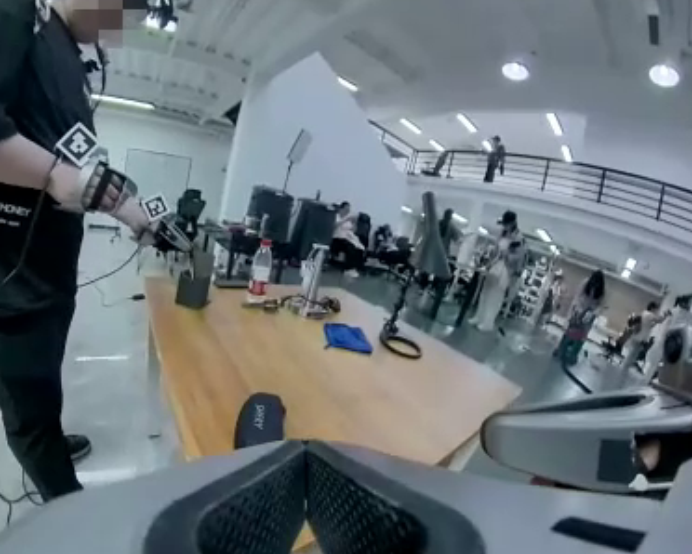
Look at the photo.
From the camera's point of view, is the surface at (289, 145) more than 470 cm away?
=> No
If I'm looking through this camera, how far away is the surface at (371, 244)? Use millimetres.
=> 5094 mm
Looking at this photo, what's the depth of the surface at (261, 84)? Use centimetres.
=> 315.5 cm
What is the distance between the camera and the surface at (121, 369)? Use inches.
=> 53.1 in
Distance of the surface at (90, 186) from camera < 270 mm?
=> No
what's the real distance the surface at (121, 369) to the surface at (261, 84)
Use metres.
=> 3.565 m
